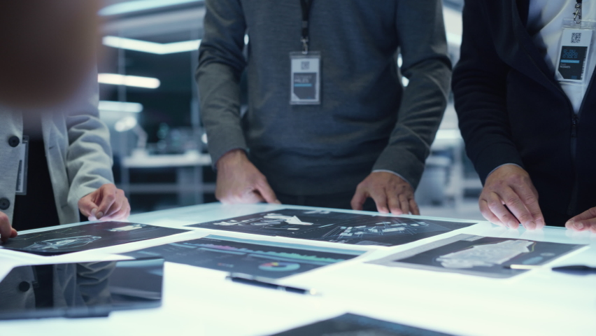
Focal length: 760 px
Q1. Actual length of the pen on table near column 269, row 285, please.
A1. Estimated 0.12m.

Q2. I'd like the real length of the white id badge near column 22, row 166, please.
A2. 0.12m.

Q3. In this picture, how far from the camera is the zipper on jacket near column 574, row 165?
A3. 1.41m or so.

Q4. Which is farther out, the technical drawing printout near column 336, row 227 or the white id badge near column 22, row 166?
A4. The farther one is the white id badge.

